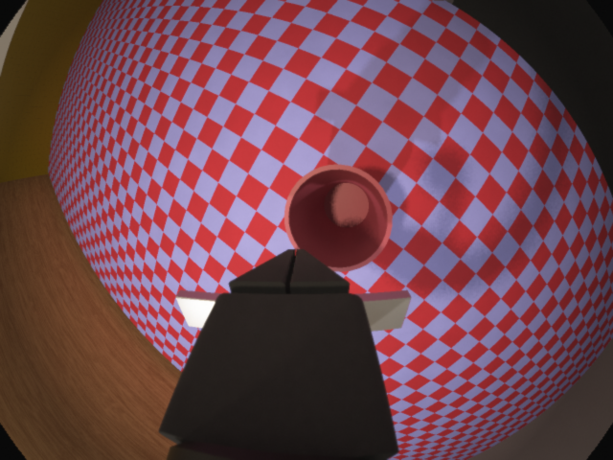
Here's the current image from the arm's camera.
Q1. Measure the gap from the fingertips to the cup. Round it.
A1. Distance is 3 in.

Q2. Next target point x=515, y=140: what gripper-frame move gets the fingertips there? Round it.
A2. Shift 9 in right, 4 in up and 2 in forward.

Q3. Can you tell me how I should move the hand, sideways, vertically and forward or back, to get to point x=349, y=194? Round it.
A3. Move 2 in right, 1 in up and 3 in forward.

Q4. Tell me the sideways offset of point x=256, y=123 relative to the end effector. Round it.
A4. 2 in left, approximately.

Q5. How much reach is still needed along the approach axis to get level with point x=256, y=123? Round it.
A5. Looks like 5 in.

